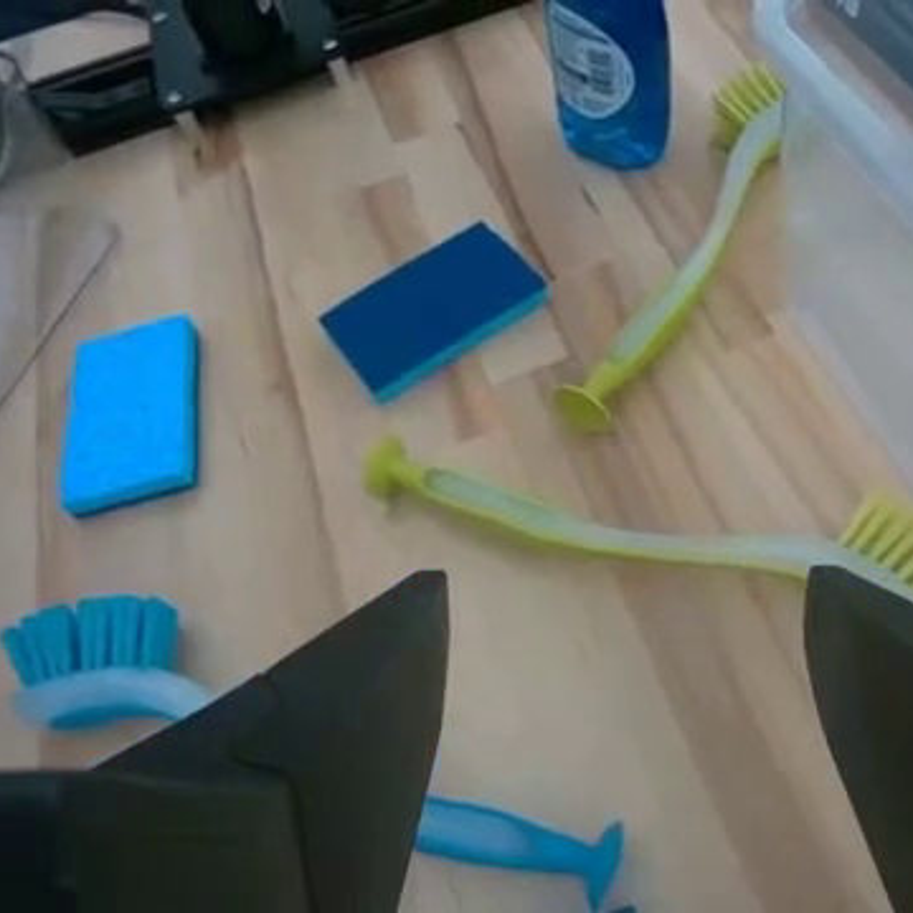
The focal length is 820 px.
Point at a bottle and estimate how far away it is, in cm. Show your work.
Position in the image: (589, 74)
Endpoints: (557, 86), (668, 81)
Apparent size = sqrt((668 - 557)^2 + (86 - 81)^2) = 111 px
Physical size: about 6.0 cm
Distance from the camera = focal length * physical size / apparent size = 820 * 6.0 / 111 = 44.3 cm
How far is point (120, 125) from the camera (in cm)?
54.8
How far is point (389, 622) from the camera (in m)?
0.084
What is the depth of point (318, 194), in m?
0.497
